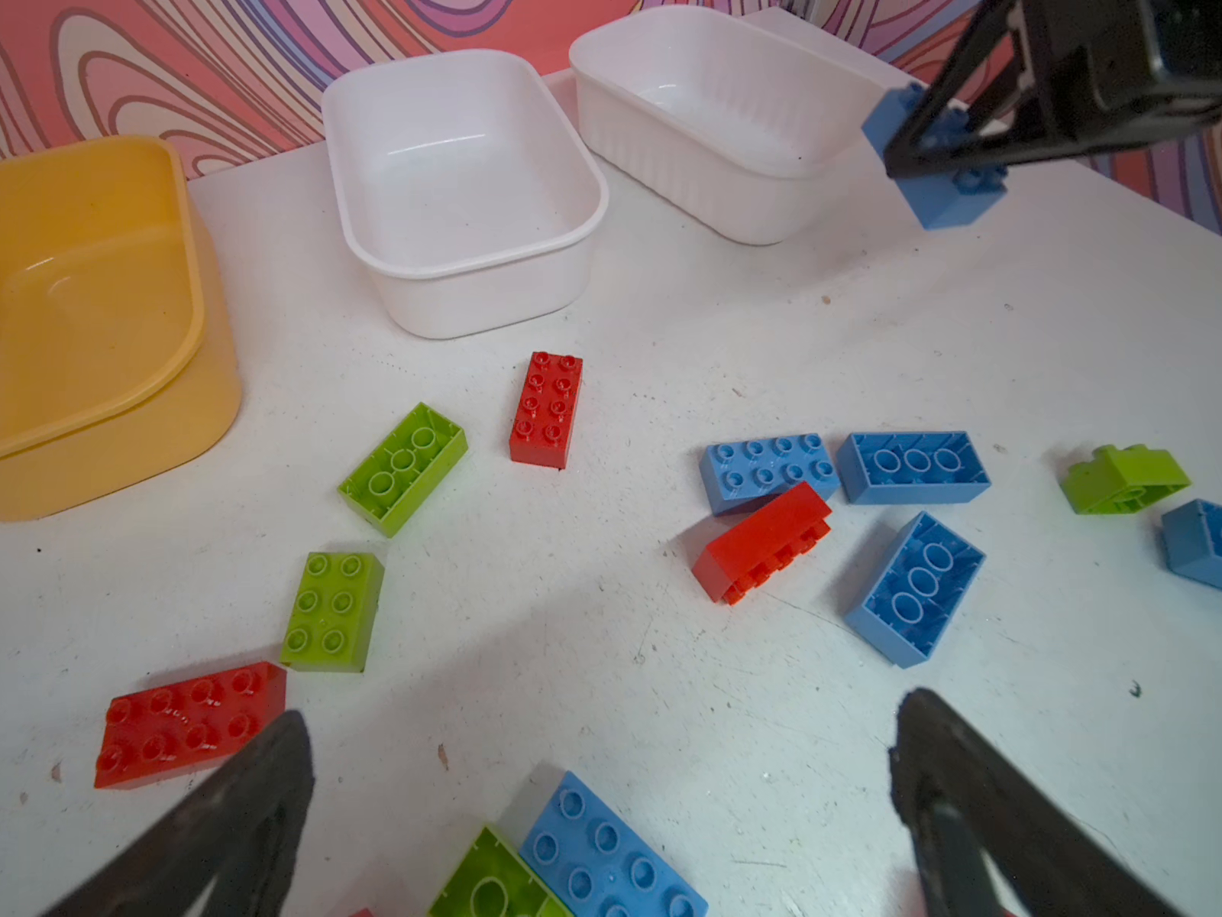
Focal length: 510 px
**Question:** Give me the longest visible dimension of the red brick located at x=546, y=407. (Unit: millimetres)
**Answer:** ~66 millimetres

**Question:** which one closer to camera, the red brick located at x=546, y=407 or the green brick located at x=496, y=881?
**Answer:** the green brick

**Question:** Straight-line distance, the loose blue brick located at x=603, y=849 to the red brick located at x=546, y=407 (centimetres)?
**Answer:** ~19.2 centimetres

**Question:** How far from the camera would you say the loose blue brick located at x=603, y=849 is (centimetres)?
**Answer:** ~18.7 centimetres

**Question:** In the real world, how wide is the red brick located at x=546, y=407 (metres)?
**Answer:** ~0.032 metres

